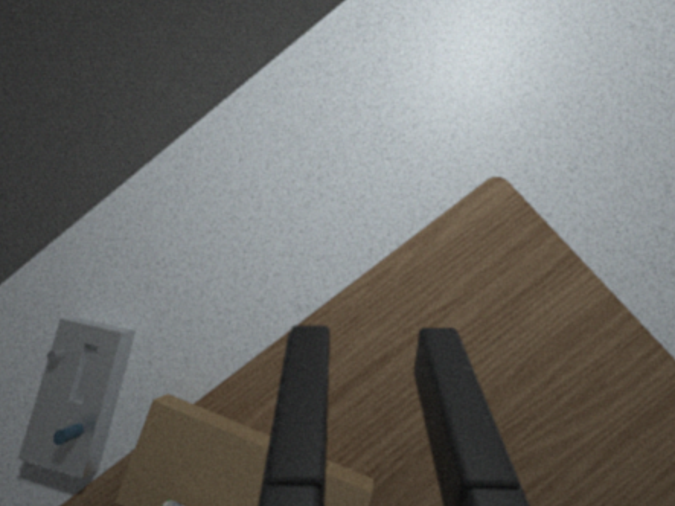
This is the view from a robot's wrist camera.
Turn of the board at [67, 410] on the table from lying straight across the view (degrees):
80°
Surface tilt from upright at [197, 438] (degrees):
90°
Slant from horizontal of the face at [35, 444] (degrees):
0°
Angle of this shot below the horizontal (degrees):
79°
